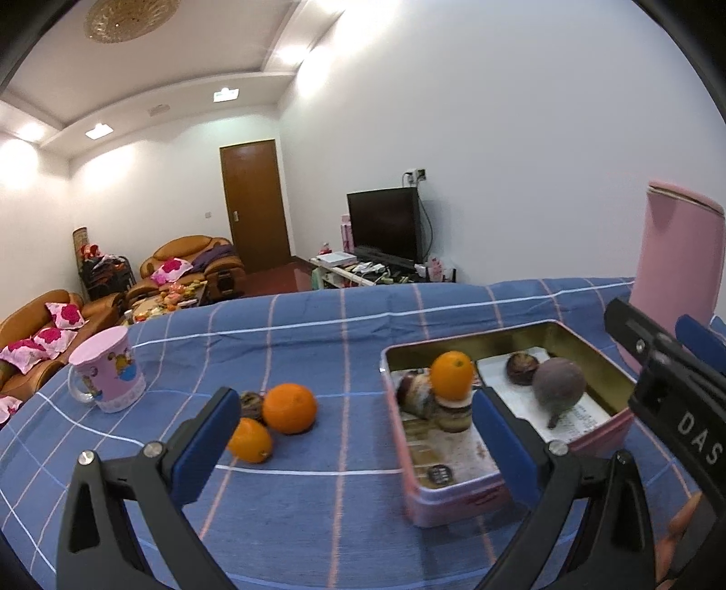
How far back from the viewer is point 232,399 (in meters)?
0.10

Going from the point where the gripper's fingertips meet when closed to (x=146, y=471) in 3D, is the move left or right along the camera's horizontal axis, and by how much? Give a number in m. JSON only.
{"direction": "left", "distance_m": 0.055}

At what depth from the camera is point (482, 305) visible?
0.985ft

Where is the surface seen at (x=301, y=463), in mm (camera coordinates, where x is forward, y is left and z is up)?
(189, 41, -117)

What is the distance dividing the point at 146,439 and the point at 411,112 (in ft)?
6.14

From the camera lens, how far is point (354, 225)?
206.4cm

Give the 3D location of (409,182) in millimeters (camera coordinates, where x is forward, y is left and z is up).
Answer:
(1572, -342, 792)

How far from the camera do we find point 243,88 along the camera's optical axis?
269.2 centimetres

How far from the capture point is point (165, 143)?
9.442ft

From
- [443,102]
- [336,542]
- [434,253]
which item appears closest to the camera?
[336,542]

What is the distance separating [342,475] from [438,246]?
155.8 centimetres

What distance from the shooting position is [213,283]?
114.11 inches

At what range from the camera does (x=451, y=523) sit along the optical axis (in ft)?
0.42

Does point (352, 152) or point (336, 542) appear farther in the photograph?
point (352, 152)

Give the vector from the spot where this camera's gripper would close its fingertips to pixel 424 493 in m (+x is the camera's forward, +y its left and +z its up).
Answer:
(-0.016, -0.035, -0.057)

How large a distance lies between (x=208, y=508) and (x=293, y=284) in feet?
11.01

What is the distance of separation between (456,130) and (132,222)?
13.824ft

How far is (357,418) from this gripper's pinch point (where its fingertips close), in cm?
11.7

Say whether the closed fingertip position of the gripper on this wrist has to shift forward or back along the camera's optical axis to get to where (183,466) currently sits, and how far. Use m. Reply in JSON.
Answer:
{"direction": "back", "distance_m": 0.073}

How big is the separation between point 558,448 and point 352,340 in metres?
0.25

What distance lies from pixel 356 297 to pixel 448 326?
0.11 metres

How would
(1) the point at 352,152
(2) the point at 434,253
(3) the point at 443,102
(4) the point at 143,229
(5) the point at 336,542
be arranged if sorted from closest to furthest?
1. (5) the point at 336,542
2. (3) the point at 443,102
3. (2) the point at 434,253
4. (1) the point at 352,152
5. (4) the point at 143,229

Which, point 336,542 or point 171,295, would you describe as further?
point 171,295

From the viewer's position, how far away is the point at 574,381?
0.544ft

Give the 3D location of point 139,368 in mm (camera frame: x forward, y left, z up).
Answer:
(290, 293, -79)

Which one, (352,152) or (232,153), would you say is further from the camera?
(232,153)

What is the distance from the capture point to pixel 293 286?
331.4 cm
